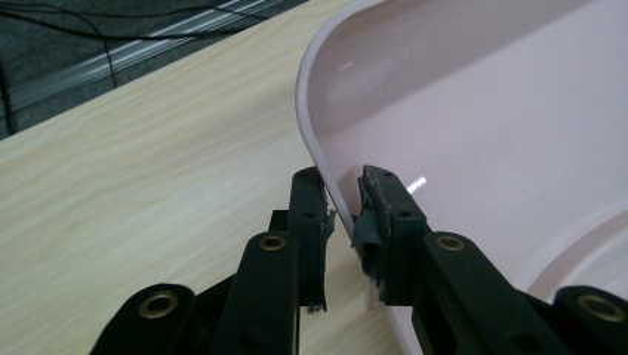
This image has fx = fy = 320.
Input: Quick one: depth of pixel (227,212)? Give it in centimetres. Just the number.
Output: 26.4
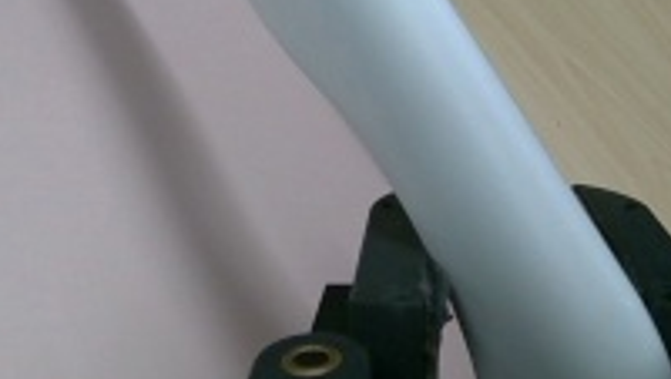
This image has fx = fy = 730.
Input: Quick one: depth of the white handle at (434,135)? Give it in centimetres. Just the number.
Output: 7.9
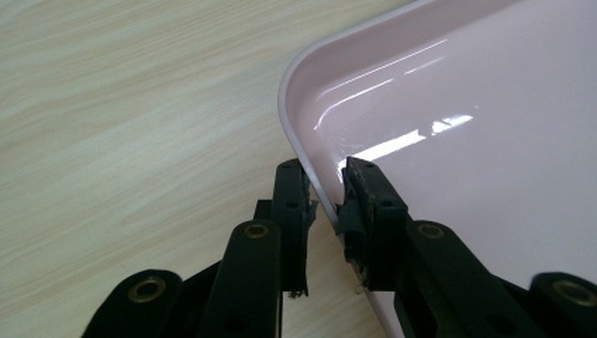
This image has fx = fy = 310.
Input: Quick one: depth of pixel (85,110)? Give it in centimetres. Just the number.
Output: 19.9
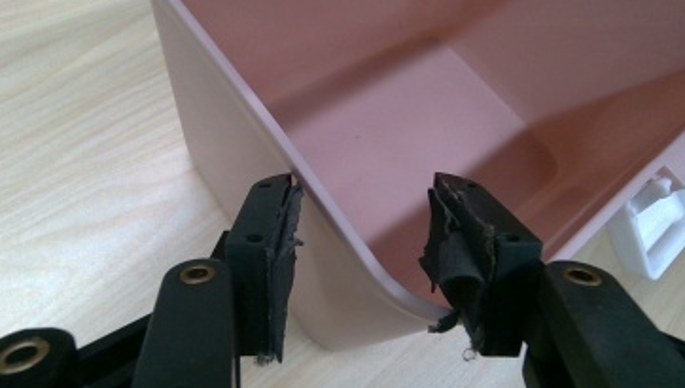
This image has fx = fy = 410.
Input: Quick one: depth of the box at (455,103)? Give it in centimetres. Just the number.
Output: 28.8
